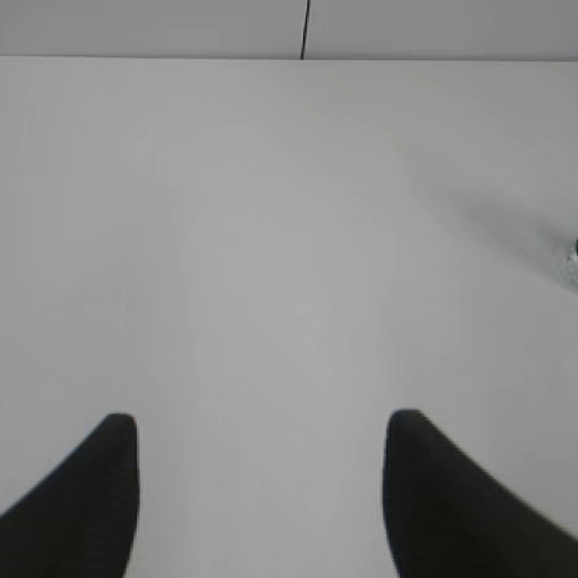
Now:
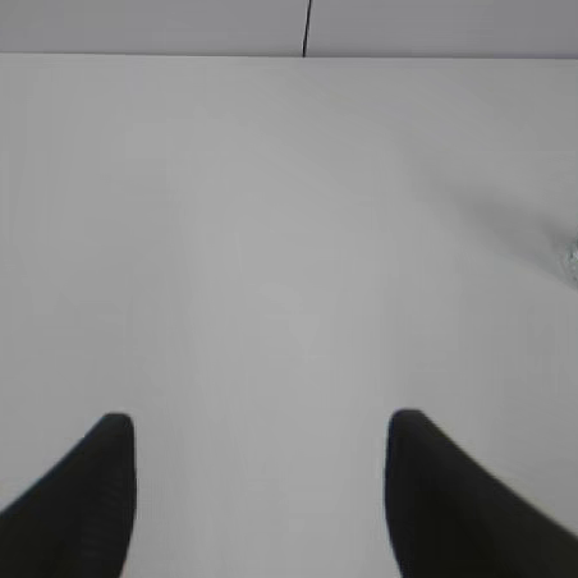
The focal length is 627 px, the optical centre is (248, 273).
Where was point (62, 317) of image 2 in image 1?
[60, 320]
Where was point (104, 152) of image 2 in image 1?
[103, 155]
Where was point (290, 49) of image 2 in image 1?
[290, 51]
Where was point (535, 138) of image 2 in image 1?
[533, 141]
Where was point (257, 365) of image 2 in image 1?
[255, 367]
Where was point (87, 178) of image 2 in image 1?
[86, 180]
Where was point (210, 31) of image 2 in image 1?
[209, 33]
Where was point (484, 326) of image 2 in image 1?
[481, 329]
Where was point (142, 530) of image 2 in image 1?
[140, 532]
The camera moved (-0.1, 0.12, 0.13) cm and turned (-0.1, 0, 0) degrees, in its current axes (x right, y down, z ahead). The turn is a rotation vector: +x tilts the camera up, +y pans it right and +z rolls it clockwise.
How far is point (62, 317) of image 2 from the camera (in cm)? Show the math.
In image 1: (60, 320)
Lens distortion: small
Without the rotation = (60, 320) rotated by (0.1, 0, 0) degrees = (60, 319)
Disparity in x = 60 - 62 = -2 px, too small to triangulate
Depth ≈ 45.7 cm
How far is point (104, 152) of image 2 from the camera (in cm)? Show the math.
In image 1: (103, 155)
Lens distortion: small
Without the rotation = (103, 155) rotated by (0.1, 0, 0) degrees = (103, 154)
Disparity in y = 154 - 152 = 2 px, too small to triangulate
Depth ≈ 58.9 cm
